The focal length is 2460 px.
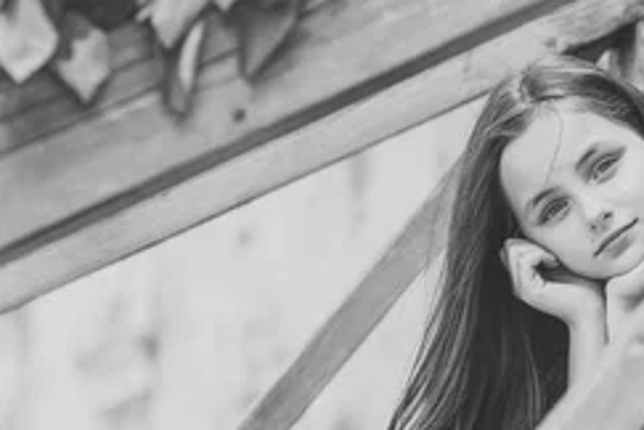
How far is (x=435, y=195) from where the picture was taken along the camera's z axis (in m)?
4.06

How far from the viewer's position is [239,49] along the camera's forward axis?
2082mm

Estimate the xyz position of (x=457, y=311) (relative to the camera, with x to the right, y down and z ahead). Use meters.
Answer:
(0.17, 0.12, 3.17)

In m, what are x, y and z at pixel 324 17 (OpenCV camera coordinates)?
(0.00, -0.17, 2.11)

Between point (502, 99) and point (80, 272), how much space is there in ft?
2.92

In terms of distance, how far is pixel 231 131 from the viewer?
2.08 meters

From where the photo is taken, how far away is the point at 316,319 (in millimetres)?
8584

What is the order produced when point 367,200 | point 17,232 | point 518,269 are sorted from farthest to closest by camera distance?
point 367,200 > point 518,269 > point 17,232

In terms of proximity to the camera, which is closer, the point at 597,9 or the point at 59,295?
the point at 597,9

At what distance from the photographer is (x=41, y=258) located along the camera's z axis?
12.5 feet

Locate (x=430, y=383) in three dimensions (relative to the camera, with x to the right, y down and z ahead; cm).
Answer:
(14, 22, 319)

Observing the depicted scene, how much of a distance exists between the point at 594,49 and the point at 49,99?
6.54 feet

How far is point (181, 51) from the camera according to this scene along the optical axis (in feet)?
6.75

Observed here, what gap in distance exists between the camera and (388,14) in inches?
83.4

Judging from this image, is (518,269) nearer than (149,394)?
Yes

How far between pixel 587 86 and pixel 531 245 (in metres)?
0.27

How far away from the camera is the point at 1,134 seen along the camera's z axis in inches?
80.2

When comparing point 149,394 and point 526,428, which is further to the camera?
point 149,394

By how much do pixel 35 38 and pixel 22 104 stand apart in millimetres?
62

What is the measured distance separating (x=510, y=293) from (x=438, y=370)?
0.14 metres

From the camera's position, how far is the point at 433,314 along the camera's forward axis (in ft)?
10.6

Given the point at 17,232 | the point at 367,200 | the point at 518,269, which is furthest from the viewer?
the point at 367,200

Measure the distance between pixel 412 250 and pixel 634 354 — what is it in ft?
6.80
